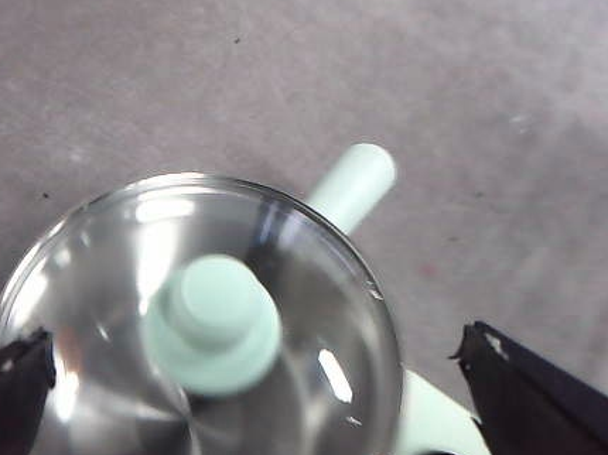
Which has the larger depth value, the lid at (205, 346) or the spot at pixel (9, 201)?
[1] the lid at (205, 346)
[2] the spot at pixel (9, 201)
[2] the spot at pixel (9, 201)

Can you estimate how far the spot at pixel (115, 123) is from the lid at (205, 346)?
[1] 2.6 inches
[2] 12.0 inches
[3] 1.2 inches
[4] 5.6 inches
[2] 12.0 inches

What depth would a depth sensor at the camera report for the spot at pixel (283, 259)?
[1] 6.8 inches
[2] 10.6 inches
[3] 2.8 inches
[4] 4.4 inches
[2] 10.6 inches

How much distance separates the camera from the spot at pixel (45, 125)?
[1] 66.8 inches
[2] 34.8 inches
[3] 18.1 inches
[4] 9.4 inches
[3] 18.1 inches

